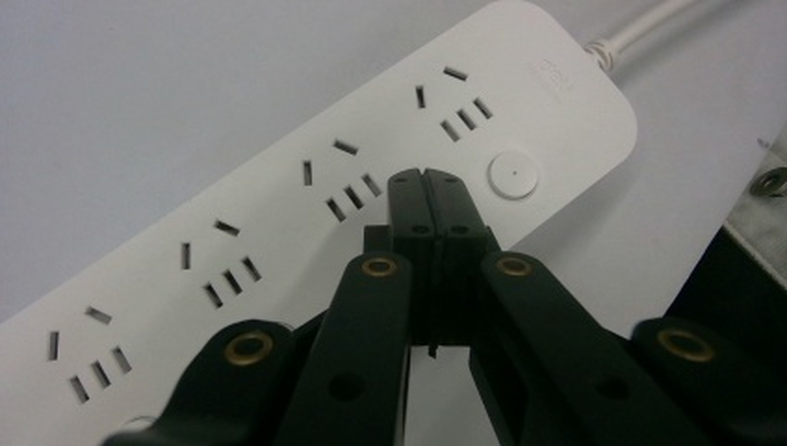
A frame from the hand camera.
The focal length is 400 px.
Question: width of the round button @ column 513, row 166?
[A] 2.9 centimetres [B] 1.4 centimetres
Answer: B

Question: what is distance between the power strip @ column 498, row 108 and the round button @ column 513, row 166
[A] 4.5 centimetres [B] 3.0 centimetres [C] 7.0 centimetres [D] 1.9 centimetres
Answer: D

